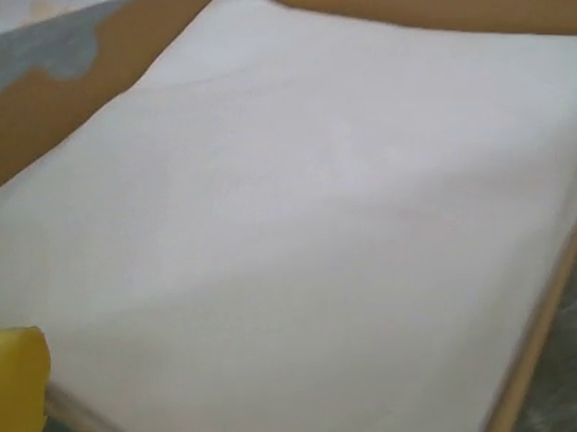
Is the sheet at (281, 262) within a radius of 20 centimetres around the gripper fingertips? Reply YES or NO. YES
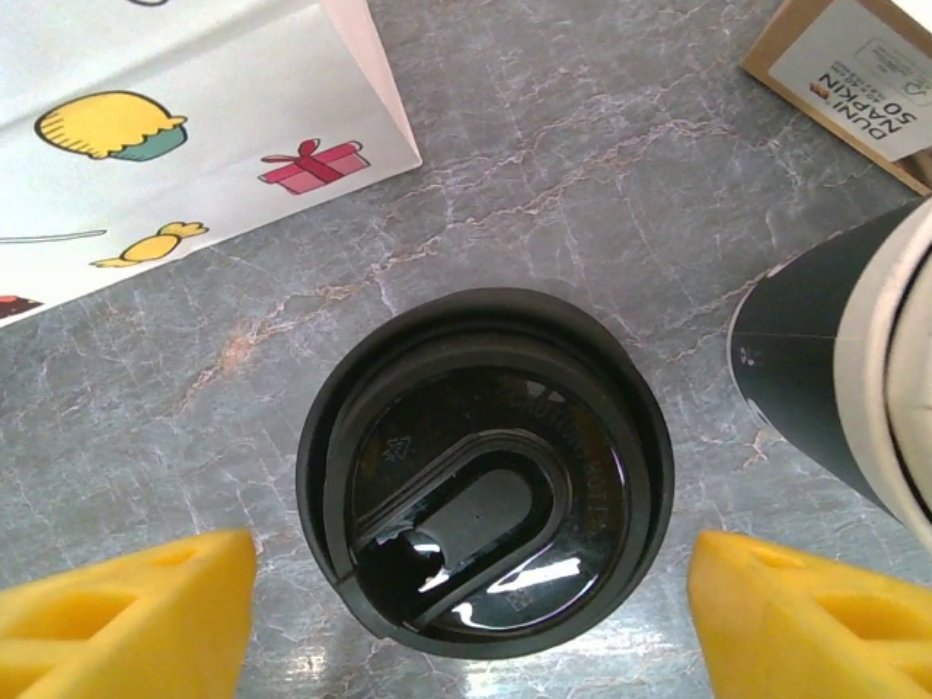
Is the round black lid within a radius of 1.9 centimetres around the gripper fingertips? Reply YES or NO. NO
